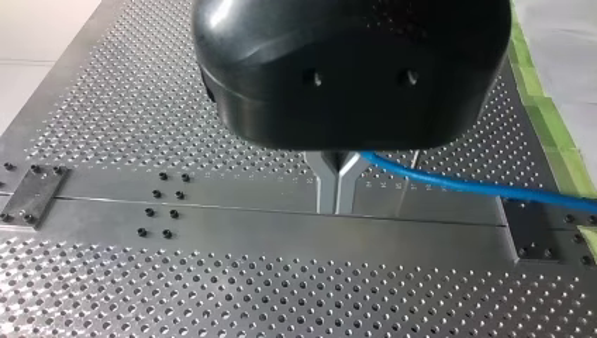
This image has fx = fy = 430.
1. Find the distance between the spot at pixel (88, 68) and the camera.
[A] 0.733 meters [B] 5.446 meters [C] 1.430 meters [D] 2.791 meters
A
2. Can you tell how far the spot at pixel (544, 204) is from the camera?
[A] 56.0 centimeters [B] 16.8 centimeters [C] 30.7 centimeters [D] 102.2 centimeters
A
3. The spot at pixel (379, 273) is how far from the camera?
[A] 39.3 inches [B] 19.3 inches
B
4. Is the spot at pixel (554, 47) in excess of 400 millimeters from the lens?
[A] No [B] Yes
B
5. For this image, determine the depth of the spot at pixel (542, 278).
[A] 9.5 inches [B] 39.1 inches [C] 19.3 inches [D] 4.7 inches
C
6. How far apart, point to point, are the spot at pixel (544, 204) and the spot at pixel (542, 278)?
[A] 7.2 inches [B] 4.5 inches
B
